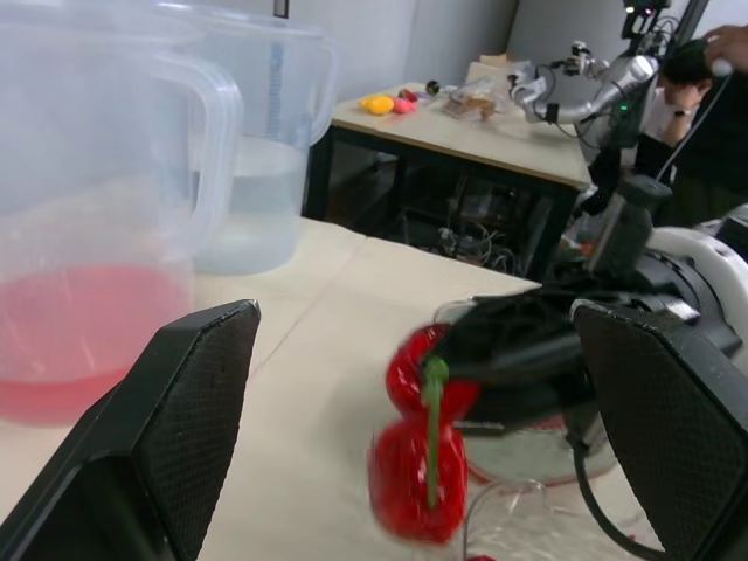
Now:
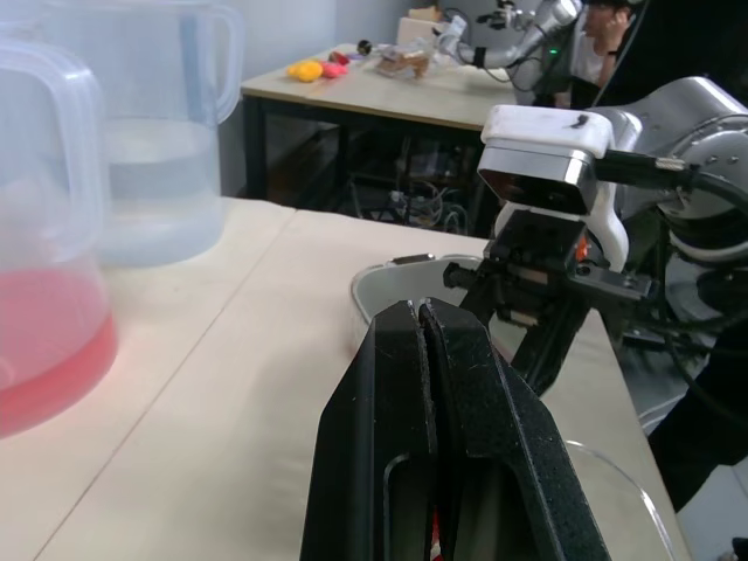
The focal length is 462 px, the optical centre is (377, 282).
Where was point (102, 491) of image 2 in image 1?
hidden
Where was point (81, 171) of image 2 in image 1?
[206, 178]
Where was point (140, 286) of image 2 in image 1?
[218, 294]
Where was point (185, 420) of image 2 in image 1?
[257, 431]
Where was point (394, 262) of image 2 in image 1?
[474, 300]
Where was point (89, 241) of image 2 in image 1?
[196, 245]
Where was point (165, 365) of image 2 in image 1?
hidden
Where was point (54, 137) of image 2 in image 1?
[189, 144]
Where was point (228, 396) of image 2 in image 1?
[299, 414]
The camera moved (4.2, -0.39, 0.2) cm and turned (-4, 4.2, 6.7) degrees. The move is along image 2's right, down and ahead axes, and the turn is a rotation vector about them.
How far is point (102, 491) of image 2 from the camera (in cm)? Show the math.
Match in image 1: hidden, so can't triangulate
Depth by eye: about 29.7 cm
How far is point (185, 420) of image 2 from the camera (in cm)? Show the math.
Match in image 1: (257, 431)
Lens distortion: small
Without the rotation = (257, 431) rotated by (4, -4.2, -6.7) degrees = (240, 414)
Disparity in x = 240 - 185 = 55 px
Pixels from centre = 240 - 377 = -137 px
Depth = (focal length * move right - pixels from centre * move ahead) / disparity = (462 * 4.2 - (-137) * 0.2) / 55 = (1940.4 - (-27.4)) / 55 = 1967.8 / 55 = 35.8 cm
